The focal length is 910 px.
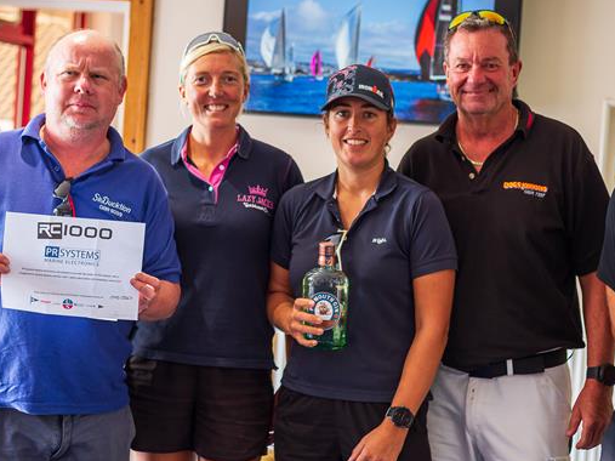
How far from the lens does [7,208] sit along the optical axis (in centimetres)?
200

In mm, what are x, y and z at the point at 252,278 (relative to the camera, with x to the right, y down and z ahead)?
(-147, 129, 2435)

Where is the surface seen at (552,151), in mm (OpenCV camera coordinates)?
(650, -211, 2417)

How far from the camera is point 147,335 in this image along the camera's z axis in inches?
96.4

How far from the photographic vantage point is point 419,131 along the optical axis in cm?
438

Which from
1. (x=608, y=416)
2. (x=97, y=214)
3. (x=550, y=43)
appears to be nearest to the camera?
(x=97, y=214)

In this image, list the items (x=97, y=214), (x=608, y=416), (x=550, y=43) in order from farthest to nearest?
(x=550, y=43) → (x=608, y=416) → (x=97, y=214)

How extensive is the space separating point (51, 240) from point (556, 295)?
128 centimetres

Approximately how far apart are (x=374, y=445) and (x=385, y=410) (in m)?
0.10

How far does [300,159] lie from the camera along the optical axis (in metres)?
4.48

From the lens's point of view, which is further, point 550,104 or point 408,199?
point 550,104

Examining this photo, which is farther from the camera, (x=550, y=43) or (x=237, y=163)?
(x=550, y=43)

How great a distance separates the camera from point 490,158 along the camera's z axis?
2401 millimetres

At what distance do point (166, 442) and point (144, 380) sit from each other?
0.18 metres

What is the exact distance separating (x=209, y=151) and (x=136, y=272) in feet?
1.99

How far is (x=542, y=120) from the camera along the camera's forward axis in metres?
2.48

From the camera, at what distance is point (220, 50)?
2456 millimetres

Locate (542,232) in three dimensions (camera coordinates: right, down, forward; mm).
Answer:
(607, 5, 2354)

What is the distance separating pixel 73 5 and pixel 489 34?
2872mm

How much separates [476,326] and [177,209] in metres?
0.84

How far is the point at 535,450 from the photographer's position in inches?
92.1

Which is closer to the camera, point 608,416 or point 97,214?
point 97,214

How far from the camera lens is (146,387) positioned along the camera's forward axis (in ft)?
7.96
